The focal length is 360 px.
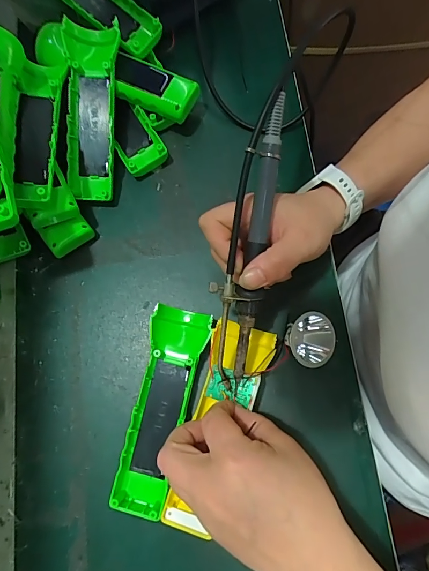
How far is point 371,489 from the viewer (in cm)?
28.6

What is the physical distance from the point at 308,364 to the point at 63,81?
335 millimetres

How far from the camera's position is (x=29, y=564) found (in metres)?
0.29

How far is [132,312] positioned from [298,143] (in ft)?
0.76

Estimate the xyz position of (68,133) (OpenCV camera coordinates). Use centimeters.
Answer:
(-13.8, -14.4, 34.1)

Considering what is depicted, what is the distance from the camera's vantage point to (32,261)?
0.35 m

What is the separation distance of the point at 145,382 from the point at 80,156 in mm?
226

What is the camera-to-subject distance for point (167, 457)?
0.22 meters

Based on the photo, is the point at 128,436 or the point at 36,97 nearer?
the point at 128,436

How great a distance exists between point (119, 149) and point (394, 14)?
758mm

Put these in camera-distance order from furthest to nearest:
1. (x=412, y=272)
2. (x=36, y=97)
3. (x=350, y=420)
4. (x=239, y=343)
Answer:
(x=36, y=97) > (x=350, y=420) > (x=239, y=343) > (x=412, y=272)

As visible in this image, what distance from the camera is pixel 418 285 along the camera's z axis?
22.2 cm

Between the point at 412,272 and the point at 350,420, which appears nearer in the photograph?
the point at 412,272

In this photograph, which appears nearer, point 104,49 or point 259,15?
point 104,49

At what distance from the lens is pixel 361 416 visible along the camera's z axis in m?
0.30

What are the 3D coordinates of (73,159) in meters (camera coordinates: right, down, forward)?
(-0.136, -0.121, 0.346)

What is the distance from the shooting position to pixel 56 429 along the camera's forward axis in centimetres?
31.0

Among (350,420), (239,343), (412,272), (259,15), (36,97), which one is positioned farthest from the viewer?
(259,15)

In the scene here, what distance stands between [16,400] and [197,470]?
0.639 ft

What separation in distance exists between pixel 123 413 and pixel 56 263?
6.06 inches

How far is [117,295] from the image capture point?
0.34 metres

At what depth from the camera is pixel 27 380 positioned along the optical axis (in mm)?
321

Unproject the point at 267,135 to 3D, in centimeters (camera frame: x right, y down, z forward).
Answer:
(3.4, -9.7, 23.2)
